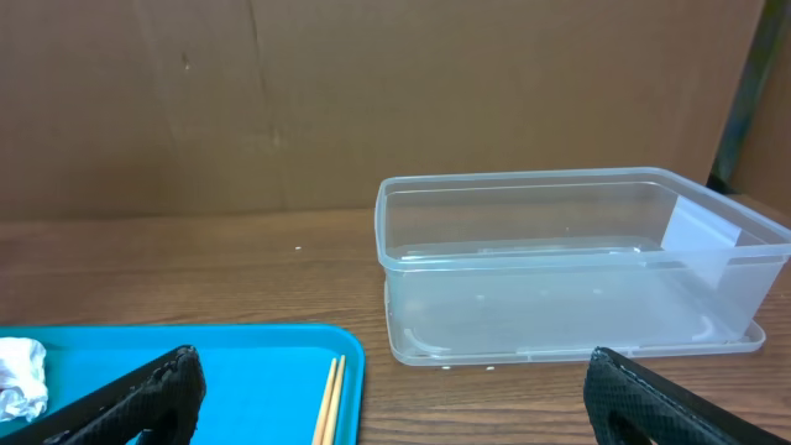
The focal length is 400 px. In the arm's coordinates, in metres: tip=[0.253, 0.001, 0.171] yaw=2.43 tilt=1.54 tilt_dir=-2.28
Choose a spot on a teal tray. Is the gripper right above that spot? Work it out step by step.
Teal tray: at (265, 360)
Where the gripper would land: below the picture
Error right in the picture ≈ -0.118 m
Error up in the picture ≈ 0.186 m
Picture right, in the arm's axes = (cos(yaw), sin(yaw)) = (cos(2.43), sin(2.43)) = (-0.757, 0.653)
Picture up, in the arm's axes = (-sin(yaw), cos(yaw)) = (-0.653, -0.757)
Move = error right × picture right + error up × picture up = -0.118 × (-0.757, 0.653) + 0.186 × (-0.653, -0.757) = (-0.032, -0.218) m
Goal = tip + move = (0.253, 0.001) + (-0.032, -0.218) = (0.221, -0.217) m
Length of the move = √((-0.032)² + (-0.218)²) = 0.220 m
Lined up (within 0.02 m)? 0.220 ≥ 0.02, so no
